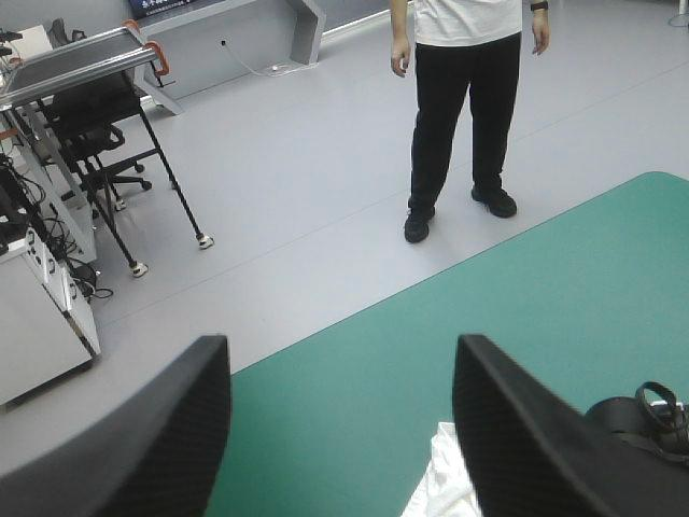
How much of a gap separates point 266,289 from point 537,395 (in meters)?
2.241

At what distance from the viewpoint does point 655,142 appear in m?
2.469

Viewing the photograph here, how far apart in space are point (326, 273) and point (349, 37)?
3418 millimetres

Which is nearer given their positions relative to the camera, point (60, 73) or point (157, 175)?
point (60, 73)

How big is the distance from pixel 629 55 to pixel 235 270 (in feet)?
9.033

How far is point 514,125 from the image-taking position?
9.707 ft

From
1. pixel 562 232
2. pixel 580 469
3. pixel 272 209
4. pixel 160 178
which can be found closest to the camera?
pixel 580 469

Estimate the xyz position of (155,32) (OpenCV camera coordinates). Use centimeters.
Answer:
(-136.1, -147.0, 395.9)

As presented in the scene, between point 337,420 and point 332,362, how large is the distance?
10.4 cm

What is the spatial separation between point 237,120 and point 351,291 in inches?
95.83

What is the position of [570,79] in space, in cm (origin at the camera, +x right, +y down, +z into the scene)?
(139.7, -93.0, 326.6)

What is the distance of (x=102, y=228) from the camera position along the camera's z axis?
3.208m

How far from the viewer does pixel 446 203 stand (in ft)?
8.201

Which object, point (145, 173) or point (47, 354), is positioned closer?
point (47, 354)

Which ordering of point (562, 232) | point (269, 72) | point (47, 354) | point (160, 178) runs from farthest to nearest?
1. point (269, 72)
2. point (160, 178)
3. point (47, 354)
4. point (562, 232)

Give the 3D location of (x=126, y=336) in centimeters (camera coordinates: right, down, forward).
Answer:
(-90.7, 44.6, 227.7)

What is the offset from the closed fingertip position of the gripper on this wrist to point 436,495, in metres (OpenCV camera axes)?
(0.104, 0.258, 0.468)

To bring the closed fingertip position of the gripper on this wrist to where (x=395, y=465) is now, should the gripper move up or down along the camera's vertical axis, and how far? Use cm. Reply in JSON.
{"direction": "down", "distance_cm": 24.4}

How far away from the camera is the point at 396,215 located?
2.505 metres

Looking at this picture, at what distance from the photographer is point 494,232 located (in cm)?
222.2

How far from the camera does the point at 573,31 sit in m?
3.911

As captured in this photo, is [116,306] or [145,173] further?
[145,173]

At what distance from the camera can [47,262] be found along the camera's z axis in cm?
215.5

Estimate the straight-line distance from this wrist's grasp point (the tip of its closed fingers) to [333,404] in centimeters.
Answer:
63.9

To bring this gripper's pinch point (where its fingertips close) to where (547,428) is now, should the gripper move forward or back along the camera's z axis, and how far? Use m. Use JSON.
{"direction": "back", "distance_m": 0.041}

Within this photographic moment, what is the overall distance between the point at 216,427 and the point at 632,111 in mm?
3131

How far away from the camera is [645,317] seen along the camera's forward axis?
0.725 meters
